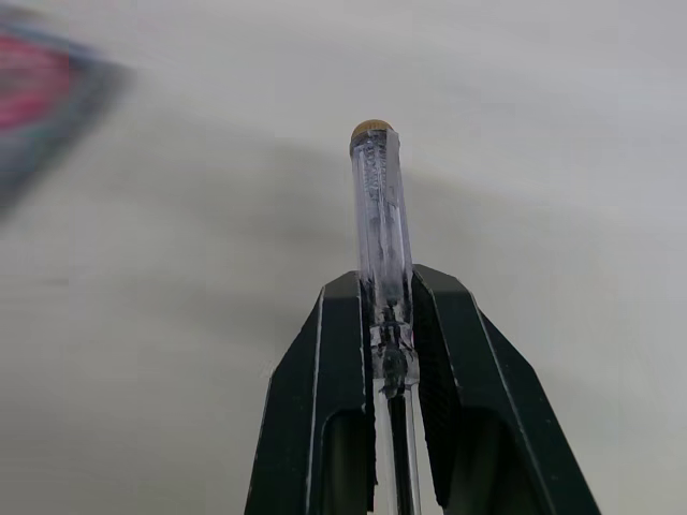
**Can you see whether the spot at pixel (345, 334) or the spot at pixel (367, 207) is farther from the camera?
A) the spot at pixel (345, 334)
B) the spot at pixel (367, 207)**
B) the spot at pixel (367, 207)

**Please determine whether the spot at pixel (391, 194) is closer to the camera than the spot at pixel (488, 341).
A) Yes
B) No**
B) No

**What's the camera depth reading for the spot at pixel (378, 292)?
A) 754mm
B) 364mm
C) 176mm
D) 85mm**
D) 85mm

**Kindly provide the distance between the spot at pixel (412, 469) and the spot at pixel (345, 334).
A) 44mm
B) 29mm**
B) 29mm

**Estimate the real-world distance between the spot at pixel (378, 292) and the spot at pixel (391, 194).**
24mm.

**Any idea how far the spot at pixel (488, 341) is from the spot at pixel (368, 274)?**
29mm.

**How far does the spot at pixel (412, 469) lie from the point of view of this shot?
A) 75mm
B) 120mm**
A) 75mm

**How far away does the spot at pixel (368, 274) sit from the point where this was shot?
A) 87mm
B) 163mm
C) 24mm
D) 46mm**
A) 87mm

